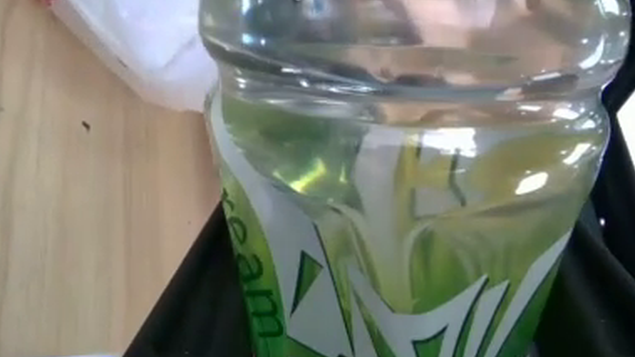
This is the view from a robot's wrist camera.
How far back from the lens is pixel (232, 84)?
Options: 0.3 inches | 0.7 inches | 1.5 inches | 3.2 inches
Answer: 3.2 inches
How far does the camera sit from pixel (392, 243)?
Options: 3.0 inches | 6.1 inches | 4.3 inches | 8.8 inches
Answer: 3.0 inches
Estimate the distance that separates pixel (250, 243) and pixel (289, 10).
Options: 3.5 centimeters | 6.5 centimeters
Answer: 3.5 centimeters
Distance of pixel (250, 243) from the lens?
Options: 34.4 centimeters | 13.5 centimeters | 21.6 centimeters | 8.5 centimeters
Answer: 8.5 centimeters
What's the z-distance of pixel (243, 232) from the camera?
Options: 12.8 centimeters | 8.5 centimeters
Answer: 8.5 centimeters
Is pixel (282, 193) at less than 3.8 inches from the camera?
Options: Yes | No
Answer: Yes
